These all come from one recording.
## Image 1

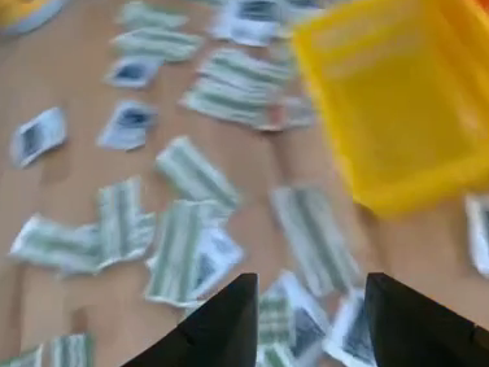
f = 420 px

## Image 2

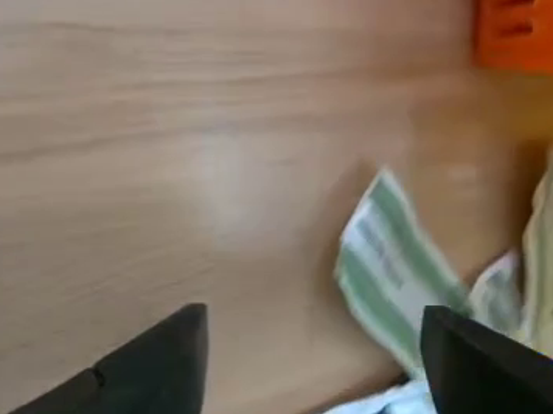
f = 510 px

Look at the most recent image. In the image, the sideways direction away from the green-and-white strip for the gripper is left.
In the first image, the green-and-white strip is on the right.
